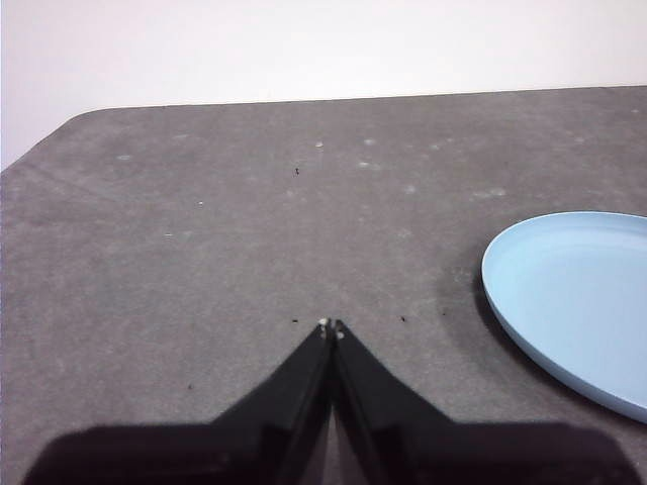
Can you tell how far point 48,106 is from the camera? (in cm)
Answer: Approx. 72.7 cm
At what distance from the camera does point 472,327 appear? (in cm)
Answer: Approx. 29.8 cm
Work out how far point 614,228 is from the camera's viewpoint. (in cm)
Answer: Approx. 36.4 cm
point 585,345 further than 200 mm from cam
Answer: Yep
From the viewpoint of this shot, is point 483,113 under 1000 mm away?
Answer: Yep
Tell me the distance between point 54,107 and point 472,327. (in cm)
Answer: Approx. 73.4 cm
